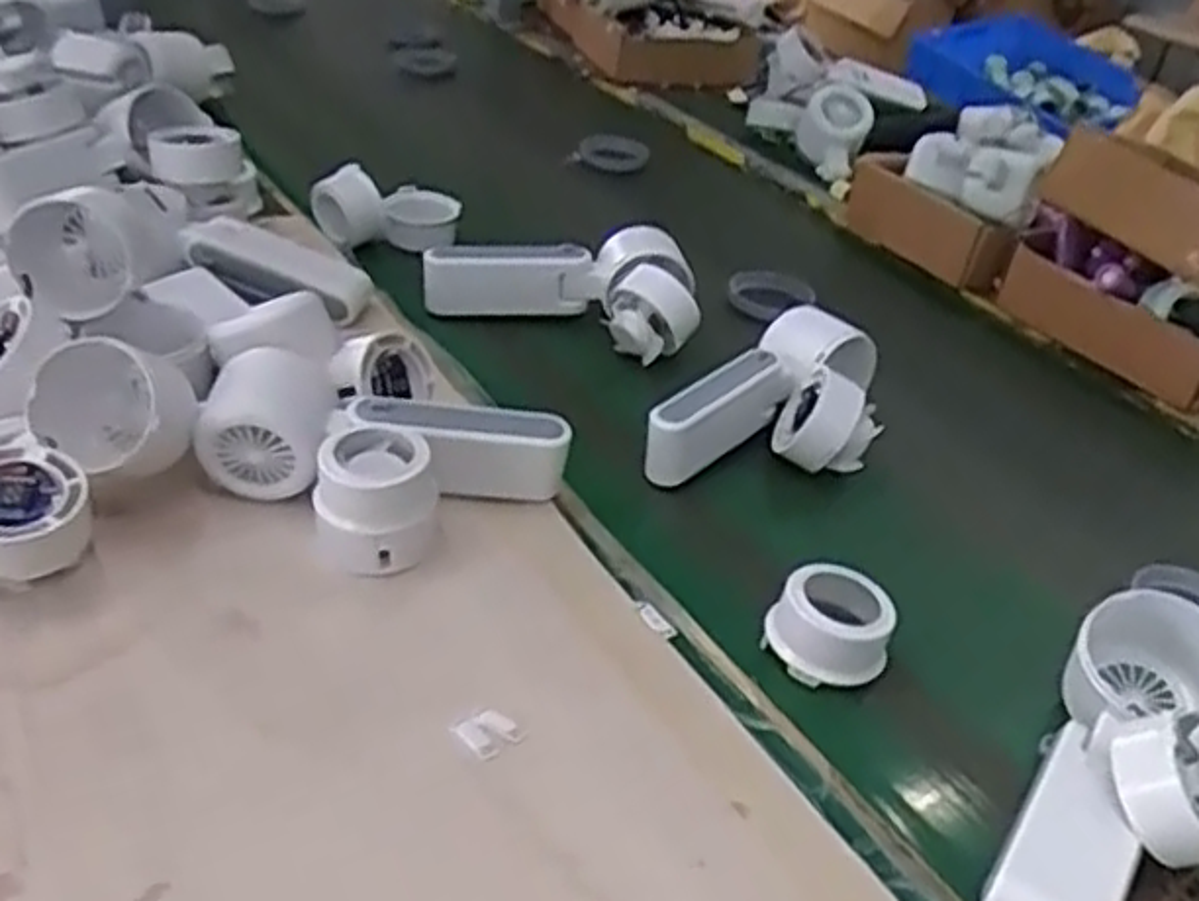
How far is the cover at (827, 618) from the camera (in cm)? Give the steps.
Edges: (762, 625), (896, 625)
Actual size ≈ 5.9 cm
Size in pixels = 896 - 762 = 134 px
Focal length ≈ 1150 px
Depth = focal length * actual size / size in pixels = 1150 * 5.9 / 134 = 50.6 cm
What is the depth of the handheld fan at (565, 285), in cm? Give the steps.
Edges: (429, 313), (695, 283)
Actual size ≈ 17.2 cm
Size in pixels = sqrt((695 - 429)^2 + (313 - 283)^2) = 268 px
Depth = focal length * actual size / size in pixels = 1150 * 17.2 / 268 = 73.8 cm
